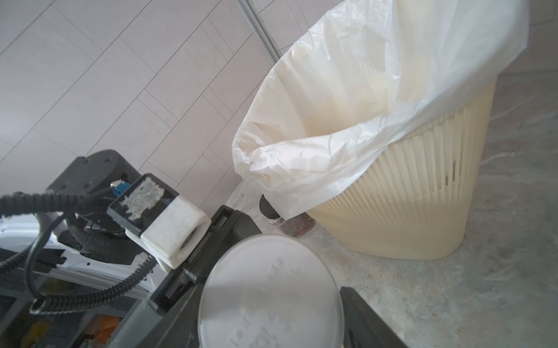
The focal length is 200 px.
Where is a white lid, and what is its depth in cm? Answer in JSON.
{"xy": [270, 302], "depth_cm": 8.2}
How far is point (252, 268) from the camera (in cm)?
8.8
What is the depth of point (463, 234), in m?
0.303
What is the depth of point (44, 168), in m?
0.566
